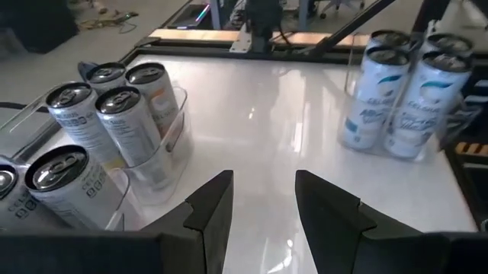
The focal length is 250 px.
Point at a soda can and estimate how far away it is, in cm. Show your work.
Pixel: (148, 77)
Edge pixels: (139, 64), (173, 119)
Span in the image = sqrt((173 - 139)^2 + (119 - 64)^2) = 65 px
Real span: about 9.2 cm
Distance = focal length * real span / span in the image = 250 * 9.2 / 65 = 35.4 cm
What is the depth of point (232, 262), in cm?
31.2
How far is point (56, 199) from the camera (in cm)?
20.5
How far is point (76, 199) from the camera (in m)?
0.214
